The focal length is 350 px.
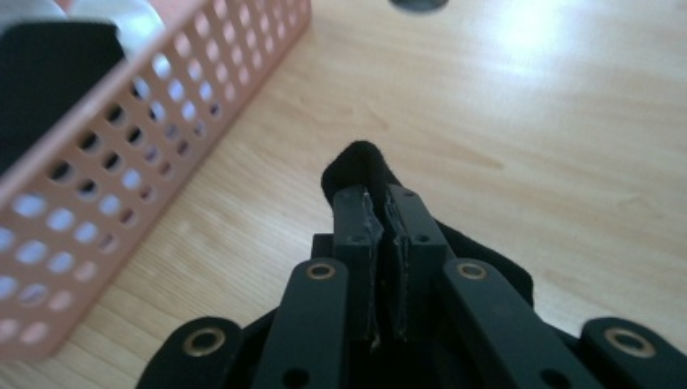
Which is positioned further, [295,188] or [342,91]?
[342,91]

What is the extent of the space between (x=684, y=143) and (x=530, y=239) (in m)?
0.118

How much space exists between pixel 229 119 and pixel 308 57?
7.5 centimetres

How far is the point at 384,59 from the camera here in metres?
0.248

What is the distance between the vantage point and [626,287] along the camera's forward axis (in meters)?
0.173

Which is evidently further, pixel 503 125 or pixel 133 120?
pixel 503 125

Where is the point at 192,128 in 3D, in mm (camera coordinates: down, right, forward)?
(-36, -83, 193)

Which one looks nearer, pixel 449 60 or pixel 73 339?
pixel 73 339

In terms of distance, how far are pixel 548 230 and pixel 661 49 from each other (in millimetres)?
169

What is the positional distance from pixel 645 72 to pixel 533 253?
159mm

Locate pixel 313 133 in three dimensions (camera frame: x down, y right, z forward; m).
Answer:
(-0.038, -0.018, 0.222)

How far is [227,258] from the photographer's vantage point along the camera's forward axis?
189mm

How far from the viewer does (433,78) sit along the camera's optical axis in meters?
0.238

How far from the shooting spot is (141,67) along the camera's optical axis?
0.479ft

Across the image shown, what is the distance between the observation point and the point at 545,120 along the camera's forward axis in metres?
0.219

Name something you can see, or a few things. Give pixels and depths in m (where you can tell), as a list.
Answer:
- black cloth (362, 167)
- pink basket (122, 154): 0.157 m

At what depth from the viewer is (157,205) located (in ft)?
0.632

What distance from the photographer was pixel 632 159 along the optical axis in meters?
0.204
